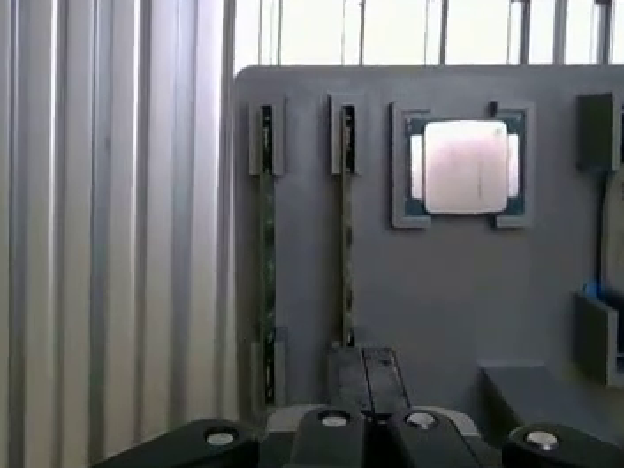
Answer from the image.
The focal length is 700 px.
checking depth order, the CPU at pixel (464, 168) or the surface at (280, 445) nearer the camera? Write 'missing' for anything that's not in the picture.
surface at (280, 445)
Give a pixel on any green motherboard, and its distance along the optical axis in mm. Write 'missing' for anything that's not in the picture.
missing
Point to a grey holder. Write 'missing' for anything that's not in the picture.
(552, 113)
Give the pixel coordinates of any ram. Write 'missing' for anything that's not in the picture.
(343, 232)
